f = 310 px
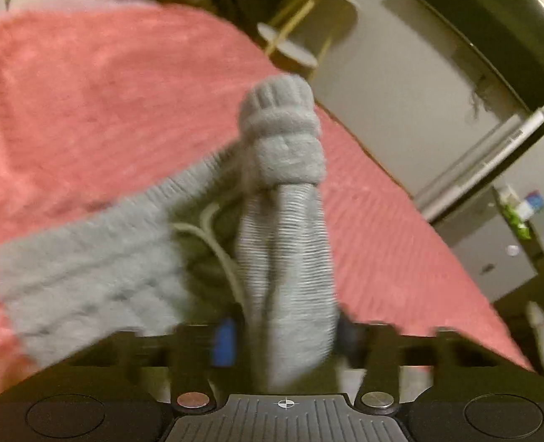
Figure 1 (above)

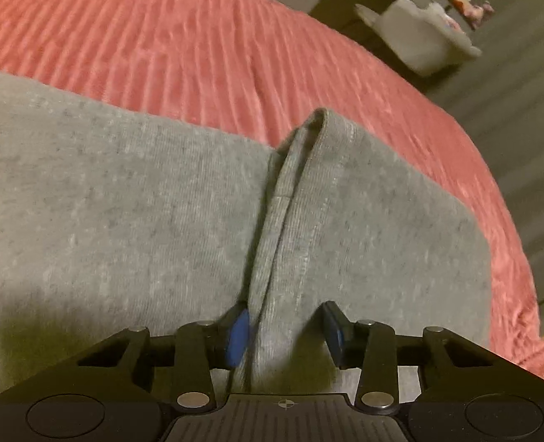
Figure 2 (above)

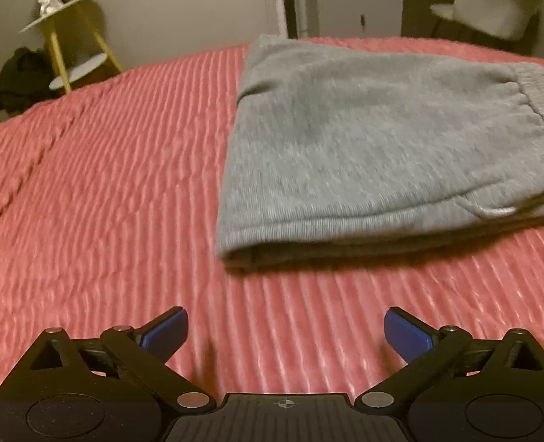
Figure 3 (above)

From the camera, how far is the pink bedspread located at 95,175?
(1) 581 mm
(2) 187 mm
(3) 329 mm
(3)
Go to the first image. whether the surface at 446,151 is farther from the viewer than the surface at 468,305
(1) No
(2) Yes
(2)
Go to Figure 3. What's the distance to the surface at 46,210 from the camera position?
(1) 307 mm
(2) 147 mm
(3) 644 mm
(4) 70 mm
(1)
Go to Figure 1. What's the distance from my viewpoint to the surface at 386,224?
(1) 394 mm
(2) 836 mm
(1)
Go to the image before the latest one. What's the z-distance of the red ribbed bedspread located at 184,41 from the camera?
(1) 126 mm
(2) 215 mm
(2)
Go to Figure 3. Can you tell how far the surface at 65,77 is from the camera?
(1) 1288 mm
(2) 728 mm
(1)
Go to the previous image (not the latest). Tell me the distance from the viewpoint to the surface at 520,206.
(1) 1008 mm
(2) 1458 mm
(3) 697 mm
(1)
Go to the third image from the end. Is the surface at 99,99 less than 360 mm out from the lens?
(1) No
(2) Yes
(2)
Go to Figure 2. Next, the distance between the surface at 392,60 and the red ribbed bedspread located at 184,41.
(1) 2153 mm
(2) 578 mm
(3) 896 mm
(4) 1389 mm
(4)
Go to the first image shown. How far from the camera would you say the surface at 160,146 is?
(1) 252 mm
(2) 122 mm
(1)
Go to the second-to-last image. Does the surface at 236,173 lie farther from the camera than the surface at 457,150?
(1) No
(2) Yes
(1)
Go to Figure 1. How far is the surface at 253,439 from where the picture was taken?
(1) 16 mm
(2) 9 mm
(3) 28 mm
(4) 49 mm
(4)
